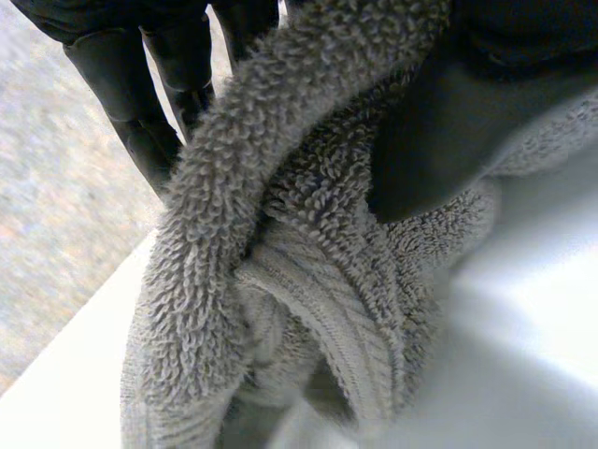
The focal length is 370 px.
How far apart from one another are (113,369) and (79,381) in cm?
6.1

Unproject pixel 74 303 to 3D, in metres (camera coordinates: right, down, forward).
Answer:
(-0.334, 0.113, 0.539)

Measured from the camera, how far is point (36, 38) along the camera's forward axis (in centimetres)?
46.7

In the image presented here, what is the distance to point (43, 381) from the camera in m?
0.44

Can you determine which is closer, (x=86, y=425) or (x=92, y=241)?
(x=86, y=425)

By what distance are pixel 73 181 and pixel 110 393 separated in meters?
0.32

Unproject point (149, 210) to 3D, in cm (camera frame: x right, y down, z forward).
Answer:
(-23.5, -2.6, 57.0)

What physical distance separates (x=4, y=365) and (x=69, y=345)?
128 mm

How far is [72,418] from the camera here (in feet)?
1.10

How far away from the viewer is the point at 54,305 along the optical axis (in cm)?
52.7

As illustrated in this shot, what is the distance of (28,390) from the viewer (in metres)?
0.46

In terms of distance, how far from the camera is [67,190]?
0.51 m

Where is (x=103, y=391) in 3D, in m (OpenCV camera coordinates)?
(-0.180, 0.150, 0.332)

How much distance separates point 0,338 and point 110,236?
196 mm

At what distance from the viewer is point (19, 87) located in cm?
46.5

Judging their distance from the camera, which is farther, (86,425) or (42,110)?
(42,110)

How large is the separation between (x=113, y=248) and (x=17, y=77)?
253 millimetres

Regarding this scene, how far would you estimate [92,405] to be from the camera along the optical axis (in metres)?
0.33

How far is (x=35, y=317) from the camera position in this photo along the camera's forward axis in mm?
518

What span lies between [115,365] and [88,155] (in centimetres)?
31.1
